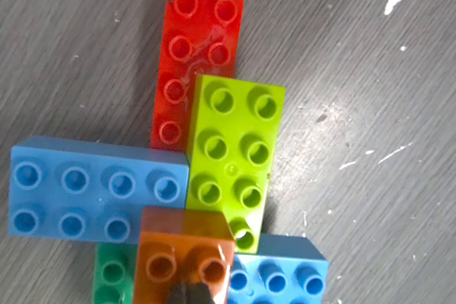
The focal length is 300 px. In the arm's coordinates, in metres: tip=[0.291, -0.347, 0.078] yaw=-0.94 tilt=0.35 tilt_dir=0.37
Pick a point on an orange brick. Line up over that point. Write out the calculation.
Orange brick: pixel (181, 235)
Spot straight below the gripper: (172, 220)
Offset right in the picture: about 0.000 m
Offset up in the picture: about 0.019 m, ignoring height (the point only appears below the landing spot because of the viewpoint)
Picture right, in the arm's axes = (cos(yaw), sin(yaw)) = (cos(-0.94), sin(-0.94)) = (0.590, -0.808)
Picture up, in the arm's axes = (-sin(yaw), cos(yaw)) = (0.808, 0.590)
Move = offset right * picture right + offset up * picture up = 0.000 * (0.590, -0.808) + 0.019 * (0.808, 0.590) = (0.015, 0.011) m
Goal = tip + move = (0.291, -0.347) + (0.015, 0.011) = (0.306, -0.336) m
Distance to move = sqrt(0.015^2 + 0.011^2) = 0.019 m
Already lined up (within 0.02 m)? 0.019 < 0.02, so yes
